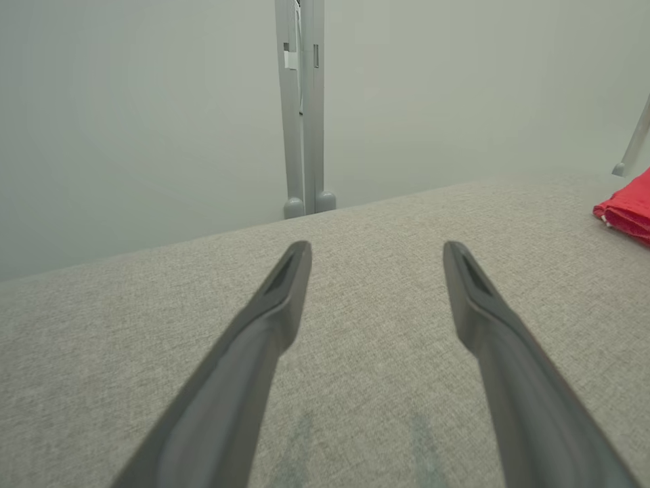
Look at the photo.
Report the point-to-point distance between the spot at pixel (404, 175) and the spot at pixel (69, 131). (Unit: inches)
Roughly 23.0 inches in a straight line.
Report the point-to-point distance between the spot at pixel (599, 338) and the spot at pixel (367, 353). (Unit: inches)
Roughly 5.3 inches in a straight line.
Report the point-to-point distance between the spot at pixel (590, 224) and the spot at pixel (277, 466). (Unit: inches)
Roughly 13.3 inches in a straight line.
